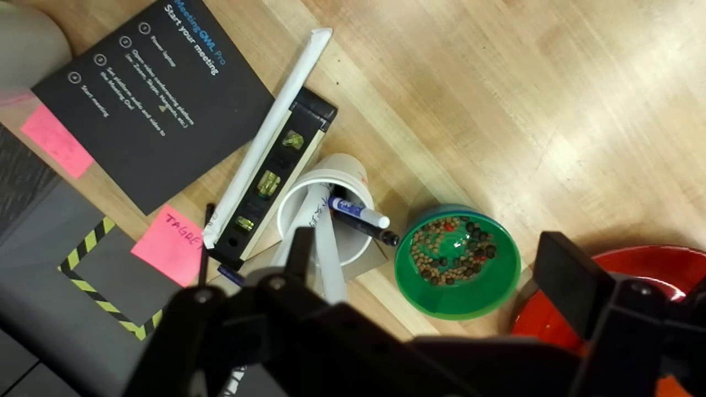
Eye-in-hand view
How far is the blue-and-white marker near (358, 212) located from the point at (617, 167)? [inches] 10.7 in
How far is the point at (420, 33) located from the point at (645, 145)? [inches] 9.4 in
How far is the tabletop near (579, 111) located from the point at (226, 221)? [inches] 14.5 in
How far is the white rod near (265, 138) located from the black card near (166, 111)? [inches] 3.8 in
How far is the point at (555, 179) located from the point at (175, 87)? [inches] 15.0 in
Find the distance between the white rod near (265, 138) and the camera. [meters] 0.395 m
